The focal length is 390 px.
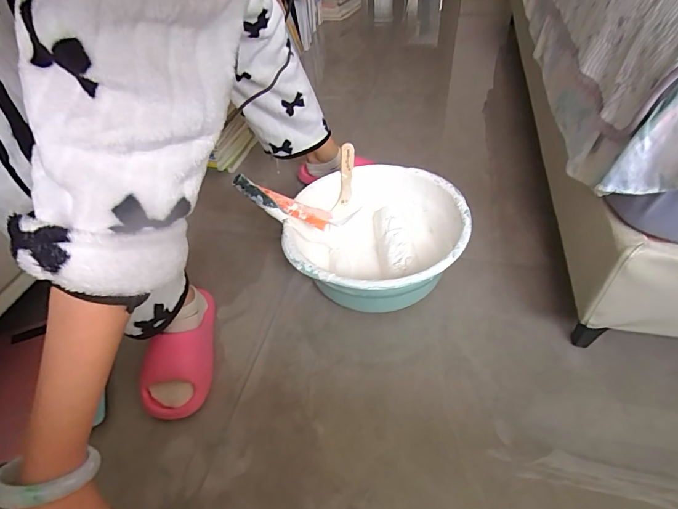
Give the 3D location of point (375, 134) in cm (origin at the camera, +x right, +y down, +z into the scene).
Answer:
(12.0, -39.4, 129.5)

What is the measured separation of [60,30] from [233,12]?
96 mm

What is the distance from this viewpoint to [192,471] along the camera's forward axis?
0.587 meters

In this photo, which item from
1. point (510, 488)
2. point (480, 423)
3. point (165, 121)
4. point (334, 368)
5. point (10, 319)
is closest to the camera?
point (165, 121)

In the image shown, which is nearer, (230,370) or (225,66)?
(225,66)

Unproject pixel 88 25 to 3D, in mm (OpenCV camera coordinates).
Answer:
(-126, -116, 200)

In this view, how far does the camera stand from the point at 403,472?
1.798 feet

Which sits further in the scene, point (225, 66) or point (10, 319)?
point (10, 319)

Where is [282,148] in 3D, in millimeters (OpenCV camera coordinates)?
(-126, -239, 886)

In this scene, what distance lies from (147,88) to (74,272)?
0.415 feet

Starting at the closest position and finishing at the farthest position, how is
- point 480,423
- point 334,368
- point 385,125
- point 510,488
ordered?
1. point 510,488
2. point 480,423
3. point 334,368
4. point 385,125

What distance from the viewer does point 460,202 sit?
746mm

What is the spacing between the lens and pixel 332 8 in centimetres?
229.5

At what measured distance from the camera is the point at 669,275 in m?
0.463

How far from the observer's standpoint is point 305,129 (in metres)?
0.873

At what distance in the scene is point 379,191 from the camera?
90.9 centimetres

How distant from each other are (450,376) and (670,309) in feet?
1.009

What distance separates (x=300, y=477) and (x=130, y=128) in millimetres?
530

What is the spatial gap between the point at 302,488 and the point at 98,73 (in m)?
0.564

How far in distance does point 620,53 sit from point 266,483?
77.4 centimetres

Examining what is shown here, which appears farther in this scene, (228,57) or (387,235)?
(387,235)

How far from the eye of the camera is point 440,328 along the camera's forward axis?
2.384 ft

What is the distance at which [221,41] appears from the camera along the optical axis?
0.815 ft
